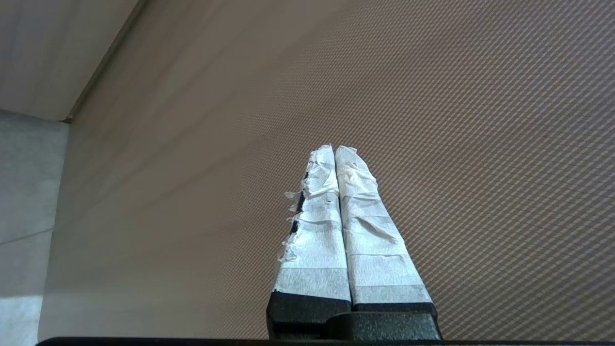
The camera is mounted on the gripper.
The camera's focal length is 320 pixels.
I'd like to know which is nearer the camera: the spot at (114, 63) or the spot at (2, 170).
spot at (114, 63)
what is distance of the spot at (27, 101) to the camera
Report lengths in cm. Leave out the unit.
56.1
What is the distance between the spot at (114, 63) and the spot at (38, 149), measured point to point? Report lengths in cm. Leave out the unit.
31.4
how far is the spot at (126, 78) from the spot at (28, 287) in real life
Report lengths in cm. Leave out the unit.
43.4
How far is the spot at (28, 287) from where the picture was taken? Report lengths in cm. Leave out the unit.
56.1
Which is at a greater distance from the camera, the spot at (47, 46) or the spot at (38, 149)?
spot at (38, 149)
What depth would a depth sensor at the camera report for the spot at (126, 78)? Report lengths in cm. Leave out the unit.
45.1
